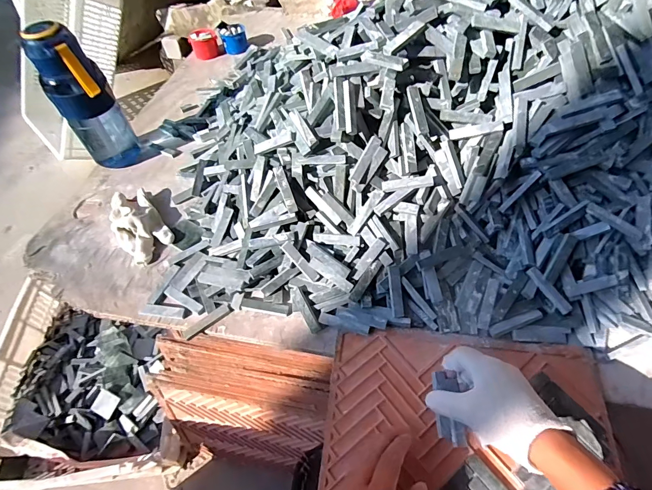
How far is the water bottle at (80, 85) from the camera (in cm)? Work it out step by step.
Edges: (30, 24), (134, 164)
True size ~ 26.5 cm
Size in the image = sqrt((134 - 30)**2 + (164 - 24)**2) = 174 px
Focal length ~ 370 px
Distance from the camera = focal length * true size / size in the image = 370 * 26.5 / 174 = 56.4 cm
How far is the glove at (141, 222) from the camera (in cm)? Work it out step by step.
Edges: (113, 194), (152, 259)
True size ~ 11.2 cm
Size in the image = sqrt((152 - 113)**2 + (259 - 194)**2) = 76 px
Distance from the camera = focal length * true size / size in the image = 370 * 11.2 / 76 = 54.5 cm
